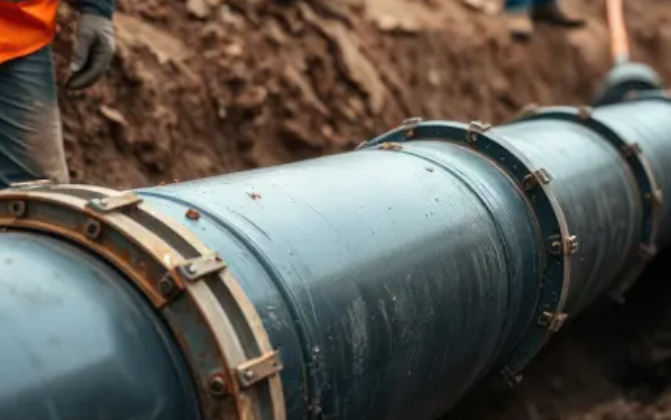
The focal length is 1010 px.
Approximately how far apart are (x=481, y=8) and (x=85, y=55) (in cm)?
522

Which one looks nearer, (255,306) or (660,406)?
(255,306)

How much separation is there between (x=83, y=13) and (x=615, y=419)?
253 centimetres

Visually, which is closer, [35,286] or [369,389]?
[35,286]

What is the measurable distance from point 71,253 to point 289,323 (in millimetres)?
420

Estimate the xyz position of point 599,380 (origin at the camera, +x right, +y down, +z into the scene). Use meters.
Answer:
(1.20, 0.77, 4.50)

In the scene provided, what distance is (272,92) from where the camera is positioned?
4.97 m

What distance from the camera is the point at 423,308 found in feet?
7.56

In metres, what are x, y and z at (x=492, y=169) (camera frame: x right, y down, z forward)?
(0.49, -0.13, 3.13)

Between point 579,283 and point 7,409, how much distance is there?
2.33 m

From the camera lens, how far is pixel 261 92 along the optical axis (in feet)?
15.8

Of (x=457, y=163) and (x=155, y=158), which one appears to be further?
(x=155, y=158)

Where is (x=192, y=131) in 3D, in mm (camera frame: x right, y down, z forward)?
(-634, -345, 4575)

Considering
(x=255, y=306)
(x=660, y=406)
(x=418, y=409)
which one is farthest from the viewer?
(x=660, y=406)

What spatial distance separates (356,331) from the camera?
2.07 metres

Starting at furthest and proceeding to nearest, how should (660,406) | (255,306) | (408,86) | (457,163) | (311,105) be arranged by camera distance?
(408,86) → (311,105) → (660,406) → (457,163) → (255,306)

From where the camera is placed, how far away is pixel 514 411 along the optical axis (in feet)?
12.2

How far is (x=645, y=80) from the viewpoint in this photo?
6.45 m

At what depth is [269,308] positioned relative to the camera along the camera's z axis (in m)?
1.91

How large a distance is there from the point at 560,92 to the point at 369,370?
6.13 meters

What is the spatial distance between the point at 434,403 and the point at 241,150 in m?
2.43

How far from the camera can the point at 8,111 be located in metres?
3.27

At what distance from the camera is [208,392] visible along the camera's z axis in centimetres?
174
